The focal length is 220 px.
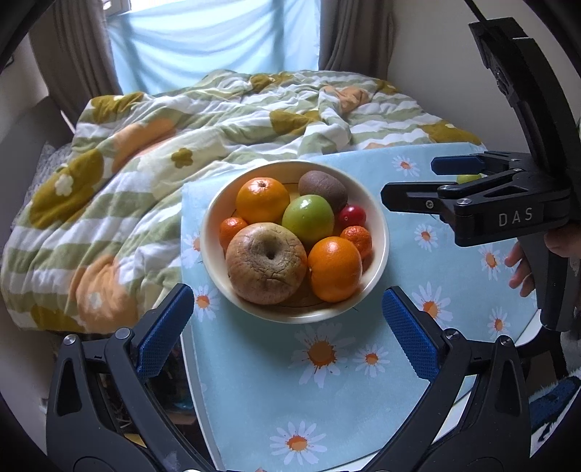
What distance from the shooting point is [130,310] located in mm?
392

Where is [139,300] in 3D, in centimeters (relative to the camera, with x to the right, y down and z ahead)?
(-33.9, 18.0, 40.4)

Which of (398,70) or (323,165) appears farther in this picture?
(398,70)

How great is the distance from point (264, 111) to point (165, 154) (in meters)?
0.345

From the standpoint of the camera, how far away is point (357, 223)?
0.237m

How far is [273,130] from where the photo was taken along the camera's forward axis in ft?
2.192

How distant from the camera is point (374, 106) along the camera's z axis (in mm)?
831

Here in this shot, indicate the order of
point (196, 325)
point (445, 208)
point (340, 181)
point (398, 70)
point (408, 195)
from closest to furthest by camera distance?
point (445, 208) → point (408, 195) → point (196, 325) → point (340, 181) → point (398, 70)

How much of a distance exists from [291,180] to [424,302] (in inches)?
8.95

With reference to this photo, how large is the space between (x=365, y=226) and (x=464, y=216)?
18.1 cm

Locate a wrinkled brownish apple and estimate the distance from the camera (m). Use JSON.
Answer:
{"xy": [267, 262], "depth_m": 0.172}

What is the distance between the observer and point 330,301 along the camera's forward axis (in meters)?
0.186

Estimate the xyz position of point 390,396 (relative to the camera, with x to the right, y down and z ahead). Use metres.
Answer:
(0.101, 0.173, 0.153)

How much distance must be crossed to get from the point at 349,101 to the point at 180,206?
29.69 inches

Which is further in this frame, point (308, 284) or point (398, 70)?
point (398, 70)

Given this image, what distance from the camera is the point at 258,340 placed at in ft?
0.637

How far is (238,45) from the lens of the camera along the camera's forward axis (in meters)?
1.040

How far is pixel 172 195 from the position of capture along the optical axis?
0.549 meters
